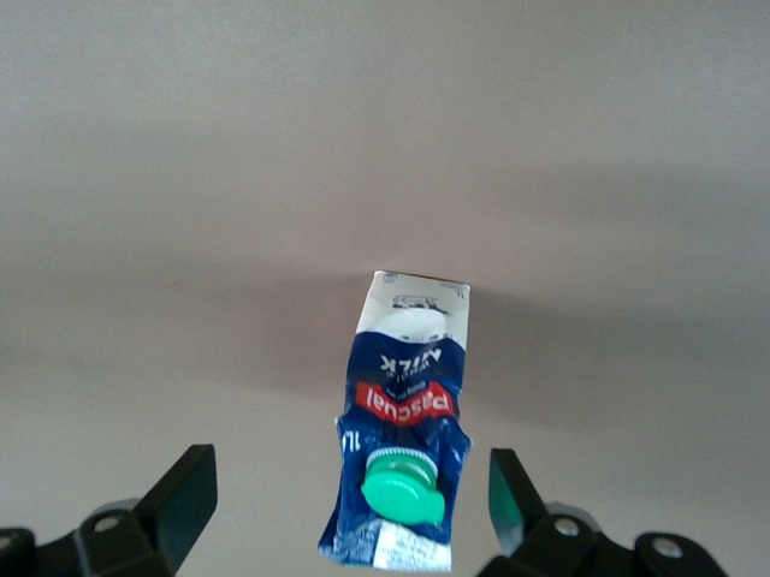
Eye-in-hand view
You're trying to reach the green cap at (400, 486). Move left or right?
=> right
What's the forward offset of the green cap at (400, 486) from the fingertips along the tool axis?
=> 2.2 cm
